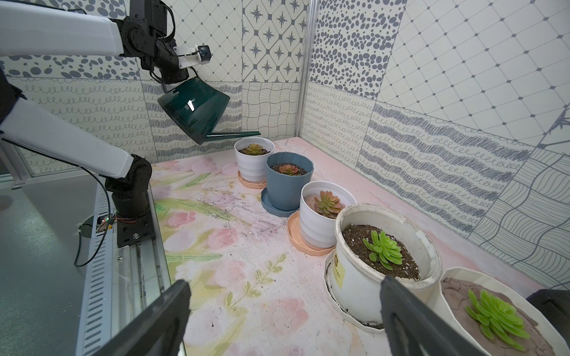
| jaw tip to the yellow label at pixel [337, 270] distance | 31.1 centimeters |
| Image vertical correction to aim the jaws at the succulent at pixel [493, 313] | Down |
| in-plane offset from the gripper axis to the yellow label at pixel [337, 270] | Right: 9.9 centimeters; down: 22.3 centimeters |
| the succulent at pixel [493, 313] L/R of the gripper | Right |
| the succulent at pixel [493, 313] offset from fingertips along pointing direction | 10.2 centimeters |
